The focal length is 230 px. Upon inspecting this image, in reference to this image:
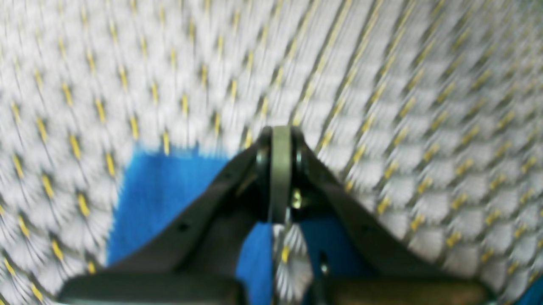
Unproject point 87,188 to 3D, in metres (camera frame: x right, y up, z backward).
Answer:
(-0.119, -0.021, -0.144)

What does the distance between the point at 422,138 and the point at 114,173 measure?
0.222 metres

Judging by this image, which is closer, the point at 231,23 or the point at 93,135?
the point at 93,135

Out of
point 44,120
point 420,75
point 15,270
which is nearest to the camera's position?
point 15,270

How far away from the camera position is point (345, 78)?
7.45 inches

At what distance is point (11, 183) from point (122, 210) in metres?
0.071

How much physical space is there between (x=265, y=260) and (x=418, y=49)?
215mm

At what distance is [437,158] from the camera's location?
0.174 metres

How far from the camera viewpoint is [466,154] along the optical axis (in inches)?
6.94

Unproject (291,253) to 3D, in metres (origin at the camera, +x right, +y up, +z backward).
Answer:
(0.010, -0.064, -0.149)

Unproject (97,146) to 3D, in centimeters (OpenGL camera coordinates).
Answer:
(-11.8, 0.6, -15.2)

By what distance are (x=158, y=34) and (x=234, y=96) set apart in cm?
8.1

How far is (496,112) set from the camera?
0.189 m

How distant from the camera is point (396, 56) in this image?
7.81 inches

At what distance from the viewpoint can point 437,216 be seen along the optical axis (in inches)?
6.37

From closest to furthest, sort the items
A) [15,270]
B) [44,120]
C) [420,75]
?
1. [15,270]
2. [44,120]
3. [420,75]

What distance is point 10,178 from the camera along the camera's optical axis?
0.143 metres

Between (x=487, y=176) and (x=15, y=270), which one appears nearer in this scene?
(x=15, y=270)

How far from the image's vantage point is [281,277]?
0.144m

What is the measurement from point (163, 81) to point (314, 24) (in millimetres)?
135

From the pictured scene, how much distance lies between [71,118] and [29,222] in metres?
0.070

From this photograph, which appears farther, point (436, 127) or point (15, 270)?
point (436, 127)

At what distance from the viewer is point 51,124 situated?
0.509 ft
